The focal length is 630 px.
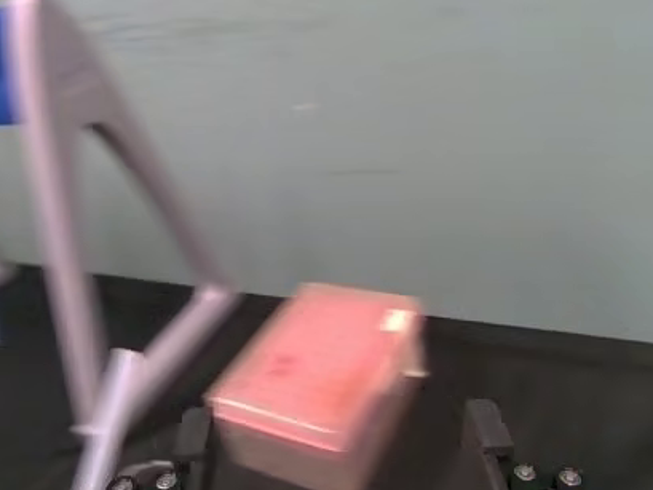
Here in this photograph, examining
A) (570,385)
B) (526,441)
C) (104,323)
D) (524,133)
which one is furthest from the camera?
(524,133)

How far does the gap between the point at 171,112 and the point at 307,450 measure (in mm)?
591

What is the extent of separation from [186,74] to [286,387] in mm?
534

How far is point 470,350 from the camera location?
42.2 cm

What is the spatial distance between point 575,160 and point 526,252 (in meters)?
0.13

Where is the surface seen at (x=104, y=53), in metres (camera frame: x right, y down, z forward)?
(-0.294, -0.254, 0.805)

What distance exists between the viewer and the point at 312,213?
815 millimetres

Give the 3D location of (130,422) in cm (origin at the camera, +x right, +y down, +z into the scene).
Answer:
(-12.9, 11.6, 41.6)

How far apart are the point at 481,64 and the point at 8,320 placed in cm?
51.0

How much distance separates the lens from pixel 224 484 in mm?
368

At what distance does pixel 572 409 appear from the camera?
1.206 feet

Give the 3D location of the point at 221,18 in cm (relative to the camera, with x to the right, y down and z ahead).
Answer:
(-12.2, -26.2, 70.7)

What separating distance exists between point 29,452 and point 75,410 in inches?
1.54

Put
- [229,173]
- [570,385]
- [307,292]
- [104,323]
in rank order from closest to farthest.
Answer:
[570,385], [307,292], [104,323], [229,173]

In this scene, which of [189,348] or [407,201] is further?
[407,201]

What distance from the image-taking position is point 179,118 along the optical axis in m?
0.81

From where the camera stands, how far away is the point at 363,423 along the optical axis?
33.8 centimetres

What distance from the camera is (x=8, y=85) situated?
14.10 inches

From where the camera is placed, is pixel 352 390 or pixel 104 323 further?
pixel 104 323

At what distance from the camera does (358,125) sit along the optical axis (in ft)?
2.34

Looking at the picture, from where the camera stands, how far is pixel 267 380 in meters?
0.36

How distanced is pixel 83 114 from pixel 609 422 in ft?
1.14
